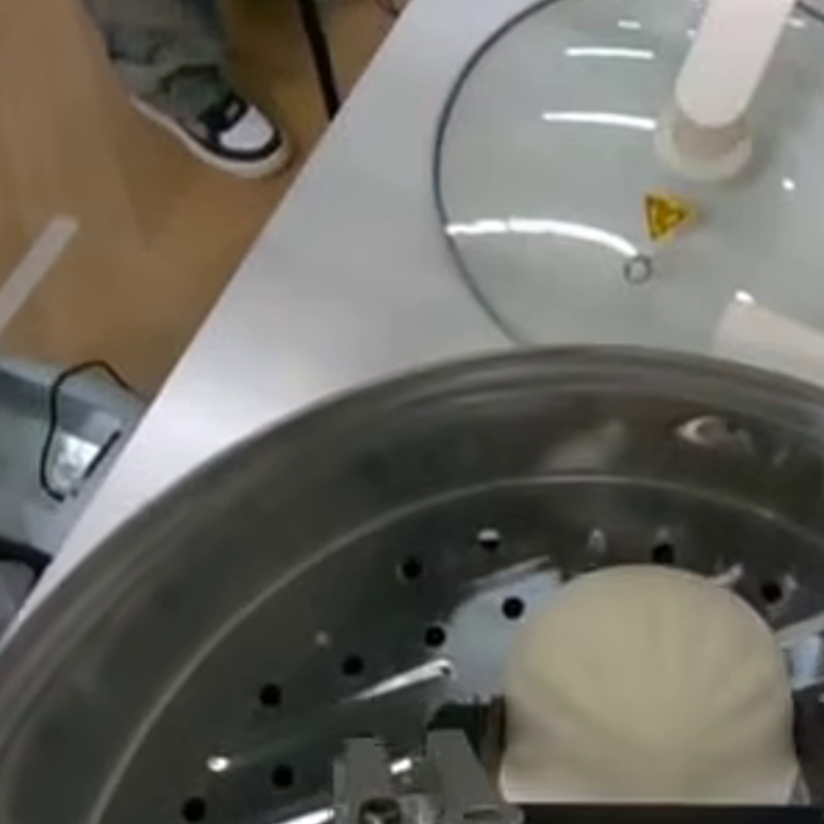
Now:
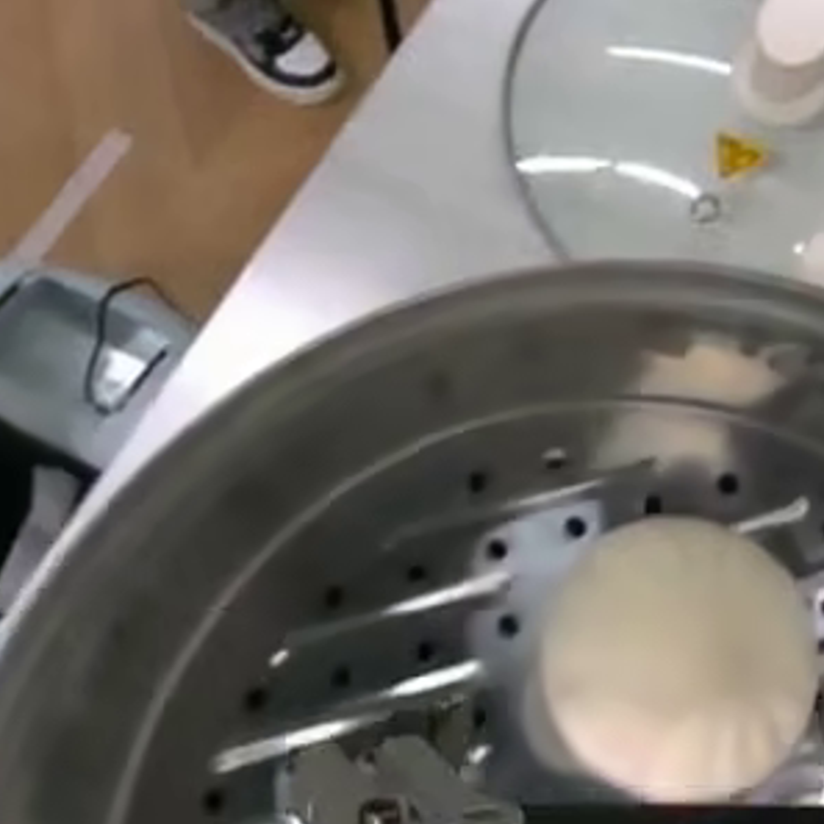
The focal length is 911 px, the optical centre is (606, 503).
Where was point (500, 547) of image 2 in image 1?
[437, 634]
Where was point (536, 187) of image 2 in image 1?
[469, 256]
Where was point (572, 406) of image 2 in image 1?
[506, 485]
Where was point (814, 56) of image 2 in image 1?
[733, 118]
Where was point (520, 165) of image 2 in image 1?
[453, 230]
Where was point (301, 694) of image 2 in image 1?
[241, 799]
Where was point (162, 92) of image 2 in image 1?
[107, 176]
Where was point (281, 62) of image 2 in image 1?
[226, 138]
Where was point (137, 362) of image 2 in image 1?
[91, 446]
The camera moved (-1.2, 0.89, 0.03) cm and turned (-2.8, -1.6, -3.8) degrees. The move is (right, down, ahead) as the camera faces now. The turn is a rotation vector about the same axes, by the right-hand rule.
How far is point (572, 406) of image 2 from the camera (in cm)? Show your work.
In image 1: (506, 485)
Lens distortion: small
With the camera's turn undone = (506, 485) rotated by (2.8, 1.6, 3.8) degrees = (534, 435)
Shift in x = 534 - 572 = -38 px
Pixels from centre = 534 - 606 = -72 px
Depth = (focal length * move right - pixels from centre * move ahead) / shift = (911 * (-1.2) - (-72) * 0.03) / (-38) = (-1093.2 - (-2.16)) / (-38) = -1091.04 / (-38) = 28.7 cm
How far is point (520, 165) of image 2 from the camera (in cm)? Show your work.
In image 1: (453, 230)
Lens distortion: small
With the camera's turn undone = (453, 230) rotated by (2.8, 1.6, 3.8) degrees = (497, 173)
Shift in x = 497 - 520 = -23 px
Pixels from centre = 497 - 606 = -109 px
Depth = (focal length * move right - pixels from centre * move ahead) / shift = (911 * (-1.2) - (-109) * 0.03) / (-23) = (-1093.2 - (-3.27)) / (-23) = -1089.93 / (-23) = 47.4 cm
